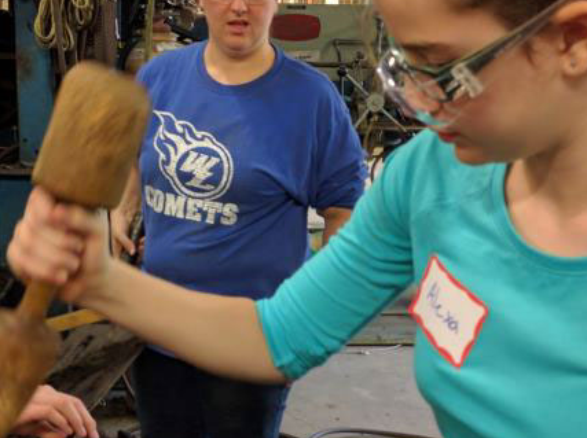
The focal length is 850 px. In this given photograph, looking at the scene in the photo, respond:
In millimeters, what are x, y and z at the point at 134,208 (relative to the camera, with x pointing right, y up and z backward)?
(-450, 31, -2374)

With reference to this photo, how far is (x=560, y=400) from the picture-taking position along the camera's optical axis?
29.7 inches

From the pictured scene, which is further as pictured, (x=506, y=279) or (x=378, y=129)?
(x=378, y=129)

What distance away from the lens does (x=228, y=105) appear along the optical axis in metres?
2.00

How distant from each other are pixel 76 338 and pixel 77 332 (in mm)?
29

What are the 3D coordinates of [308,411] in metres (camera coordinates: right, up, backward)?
(0.06, -0.80, -3.50)

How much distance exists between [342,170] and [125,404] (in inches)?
64.8

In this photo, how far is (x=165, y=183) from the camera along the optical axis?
2.03 meters

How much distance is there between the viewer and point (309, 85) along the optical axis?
205cm

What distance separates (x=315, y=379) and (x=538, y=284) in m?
3.10

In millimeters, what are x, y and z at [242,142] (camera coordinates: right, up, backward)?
(-120, 175, -1975)

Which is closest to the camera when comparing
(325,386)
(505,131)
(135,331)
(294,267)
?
(505,131)

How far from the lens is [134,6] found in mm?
3577

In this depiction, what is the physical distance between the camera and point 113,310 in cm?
100

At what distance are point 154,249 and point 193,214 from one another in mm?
143

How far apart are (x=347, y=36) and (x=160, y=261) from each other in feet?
11.9

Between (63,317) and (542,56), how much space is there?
1.93 meters

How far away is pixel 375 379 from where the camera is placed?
385 cm

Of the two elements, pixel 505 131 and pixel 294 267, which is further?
pixel 294 267

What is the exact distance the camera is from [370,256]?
1.00 meters

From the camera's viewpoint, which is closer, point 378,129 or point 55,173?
point 55,173

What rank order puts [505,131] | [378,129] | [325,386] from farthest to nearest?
[378,129] > [325,386] > [505,131]

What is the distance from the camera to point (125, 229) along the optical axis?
237 cm
